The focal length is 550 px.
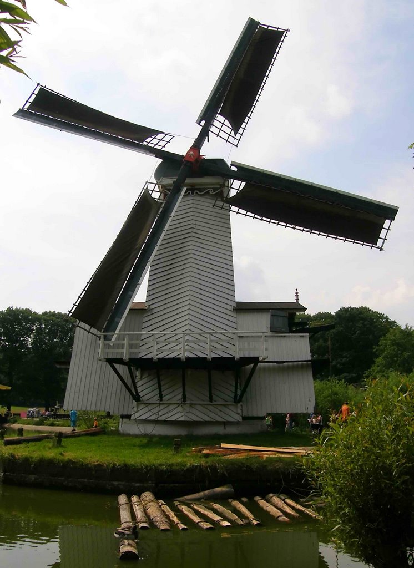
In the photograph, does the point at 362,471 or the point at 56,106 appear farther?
the point at 56,106

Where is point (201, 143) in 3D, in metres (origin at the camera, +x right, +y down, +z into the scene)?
(-0.22, -5.20, 20.44)

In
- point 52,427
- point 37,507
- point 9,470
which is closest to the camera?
point 37,507

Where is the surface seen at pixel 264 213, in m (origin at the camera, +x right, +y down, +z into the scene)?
(2.02, -2.49, 19.39)

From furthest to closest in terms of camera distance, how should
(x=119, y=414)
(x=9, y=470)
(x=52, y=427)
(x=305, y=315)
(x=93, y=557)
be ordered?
(x=305, y=315) > (x=52, y=427) > (x=119, y=414) > (x=9, y=470) > (x=93, y=557)

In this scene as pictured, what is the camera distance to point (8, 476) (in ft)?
46.0

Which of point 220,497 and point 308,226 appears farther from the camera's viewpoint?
point 308,226

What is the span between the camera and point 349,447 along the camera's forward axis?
6.68m

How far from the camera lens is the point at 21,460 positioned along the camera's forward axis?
13898mm

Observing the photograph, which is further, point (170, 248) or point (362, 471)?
point (170, 248)

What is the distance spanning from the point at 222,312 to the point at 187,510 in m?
8.05

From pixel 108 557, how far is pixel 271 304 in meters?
11.9

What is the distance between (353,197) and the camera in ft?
59.9

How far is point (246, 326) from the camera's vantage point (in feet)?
61.0

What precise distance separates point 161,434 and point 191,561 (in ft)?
29.1

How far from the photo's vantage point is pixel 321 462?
22.8 feet

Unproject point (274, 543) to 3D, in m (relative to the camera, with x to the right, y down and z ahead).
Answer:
(1.12, 4.31, 9.16)

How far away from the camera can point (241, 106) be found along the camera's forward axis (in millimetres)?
21156

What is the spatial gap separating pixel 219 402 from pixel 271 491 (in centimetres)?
464

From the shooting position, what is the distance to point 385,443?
6.44 meters

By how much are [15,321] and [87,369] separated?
1760 inches

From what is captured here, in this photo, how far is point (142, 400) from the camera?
57.3ft

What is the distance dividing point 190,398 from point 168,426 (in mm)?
1088
